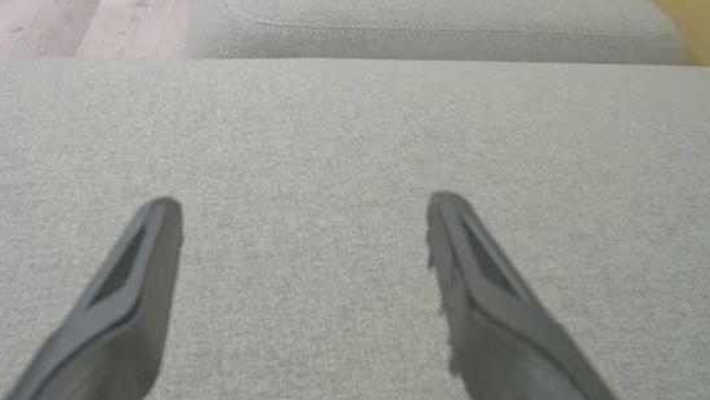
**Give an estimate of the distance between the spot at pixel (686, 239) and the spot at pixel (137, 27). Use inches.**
It's about 51.4 in.

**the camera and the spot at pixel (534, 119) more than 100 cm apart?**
no

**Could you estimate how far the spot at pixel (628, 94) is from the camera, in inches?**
Its depth is about 18.1 in.

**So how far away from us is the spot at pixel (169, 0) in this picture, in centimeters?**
I'd estimate 154.4 cm.

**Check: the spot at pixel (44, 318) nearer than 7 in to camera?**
no

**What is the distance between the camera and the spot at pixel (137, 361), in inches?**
Roughly 3.2 in from the viewpoint.

